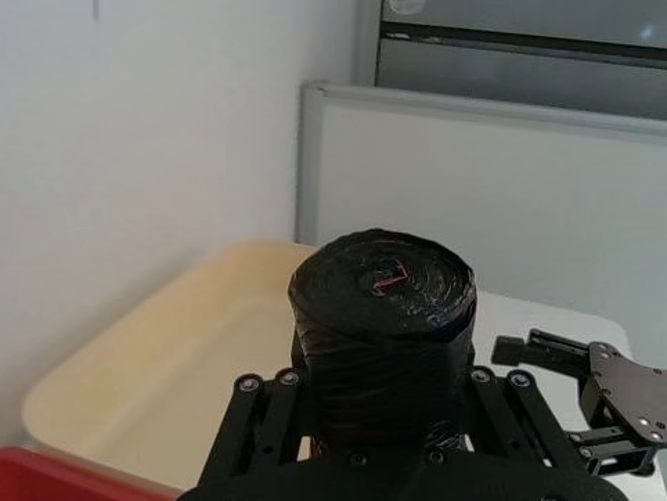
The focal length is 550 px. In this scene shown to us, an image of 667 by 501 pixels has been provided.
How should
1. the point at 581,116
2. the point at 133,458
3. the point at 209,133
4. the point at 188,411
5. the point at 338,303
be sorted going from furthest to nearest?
the point at 581,116, the point at 209,133, the point at 188,411, the point at 133,458, the point at 338,303

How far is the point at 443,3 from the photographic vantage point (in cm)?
98.1

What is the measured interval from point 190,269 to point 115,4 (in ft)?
0.933

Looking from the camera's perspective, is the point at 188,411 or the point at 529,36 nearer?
the point at 188,411

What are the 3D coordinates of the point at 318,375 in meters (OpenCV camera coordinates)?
(-0.004, 0.034, 0.147)

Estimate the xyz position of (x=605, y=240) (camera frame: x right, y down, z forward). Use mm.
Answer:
(416, -16, 803)

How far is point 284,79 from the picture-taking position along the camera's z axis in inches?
29.92

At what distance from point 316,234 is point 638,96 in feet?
2.049

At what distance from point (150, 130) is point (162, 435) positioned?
0.264m

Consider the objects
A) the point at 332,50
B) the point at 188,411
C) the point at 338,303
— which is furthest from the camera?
the point at 332,50

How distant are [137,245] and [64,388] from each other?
6.31 inches

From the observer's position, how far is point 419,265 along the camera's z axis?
14.9 cm

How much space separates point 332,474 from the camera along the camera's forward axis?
12.6cm

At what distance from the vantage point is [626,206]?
780mm

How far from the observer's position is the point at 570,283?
83.9 cm

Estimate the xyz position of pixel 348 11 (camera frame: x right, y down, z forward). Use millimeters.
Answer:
(26, -413, 956)

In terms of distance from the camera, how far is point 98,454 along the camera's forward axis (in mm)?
416

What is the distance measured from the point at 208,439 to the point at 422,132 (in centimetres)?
55.9

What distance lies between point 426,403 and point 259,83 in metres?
0.616

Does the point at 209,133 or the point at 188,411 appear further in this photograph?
the point at 209,133

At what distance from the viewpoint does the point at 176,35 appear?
0.512 metres

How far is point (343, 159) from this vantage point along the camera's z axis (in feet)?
2.883

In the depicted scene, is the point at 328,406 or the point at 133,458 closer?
the point at 328,406
